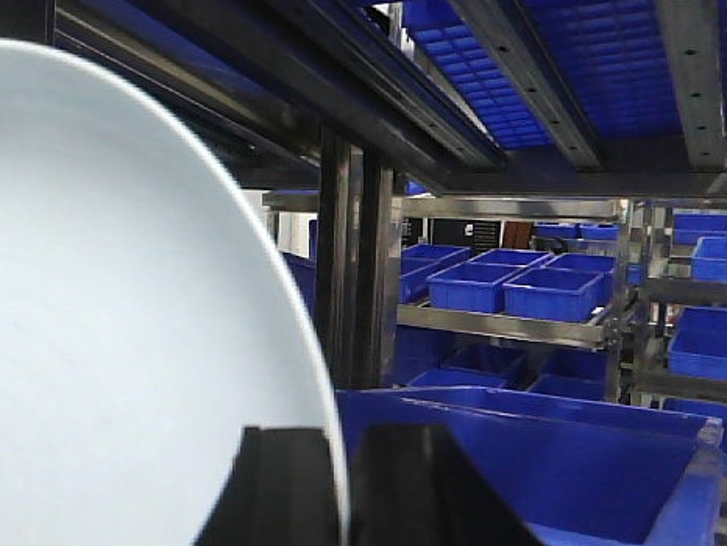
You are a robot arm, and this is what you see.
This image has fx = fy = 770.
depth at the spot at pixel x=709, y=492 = 35 cm
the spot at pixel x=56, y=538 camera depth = 16 cm
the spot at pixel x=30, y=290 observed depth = 16 cm
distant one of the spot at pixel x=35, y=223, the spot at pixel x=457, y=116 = the spot at pixel x=457, y=116
